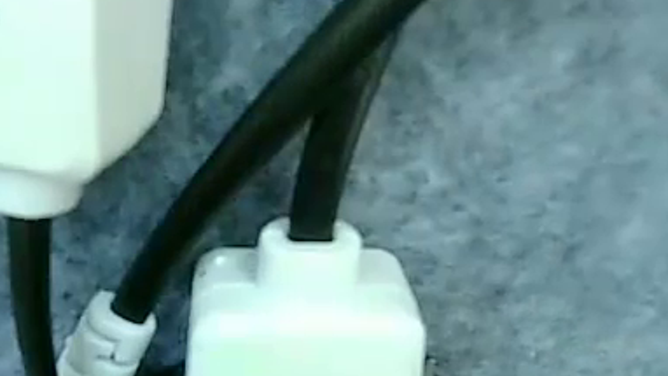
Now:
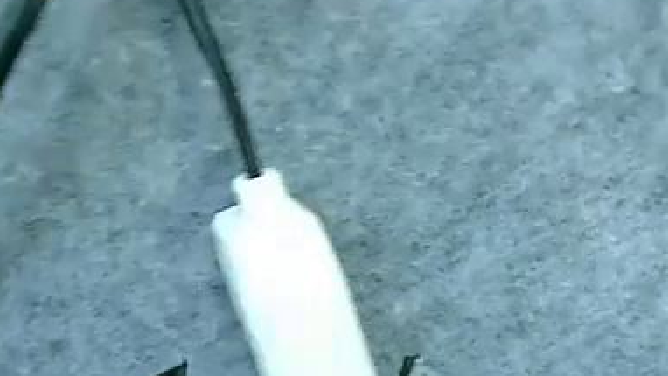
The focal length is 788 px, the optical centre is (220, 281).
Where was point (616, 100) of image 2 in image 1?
out of view
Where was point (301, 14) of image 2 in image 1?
out of view
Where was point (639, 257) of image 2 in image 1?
out of view
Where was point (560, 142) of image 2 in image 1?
out of view
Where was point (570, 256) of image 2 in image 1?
out of view
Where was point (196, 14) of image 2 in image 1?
out of view
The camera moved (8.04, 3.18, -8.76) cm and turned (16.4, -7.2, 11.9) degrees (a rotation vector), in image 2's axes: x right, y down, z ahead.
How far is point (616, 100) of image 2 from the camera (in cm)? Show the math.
Same point in image 1: out of view, so can't triangulate
Depth by eye ~ 16.9 cm
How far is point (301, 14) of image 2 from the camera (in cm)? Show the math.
Same point in image 1: out of view, so can't triangulate
Depth by eye ~ 16.3 cm
